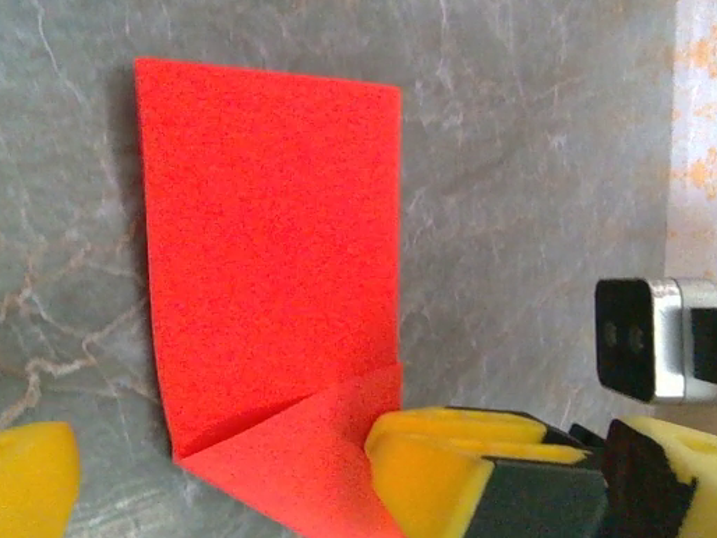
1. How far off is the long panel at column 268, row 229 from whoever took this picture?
I'd say 15.3 centimeters.
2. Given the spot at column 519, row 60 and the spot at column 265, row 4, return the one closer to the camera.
It looks like the spot at column 265, row 4 is nearer.
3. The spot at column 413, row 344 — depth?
22.5 centimeters or so.
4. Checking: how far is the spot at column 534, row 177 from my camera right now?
It's roughly 31.6 centimeters from the lens.
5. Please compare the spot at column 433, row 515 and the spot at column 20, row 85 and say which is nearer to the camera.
The spot at column 20, row 85 is in front.
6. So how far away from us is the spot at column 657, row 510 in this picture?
I'd estimate 8.2 centimeters.
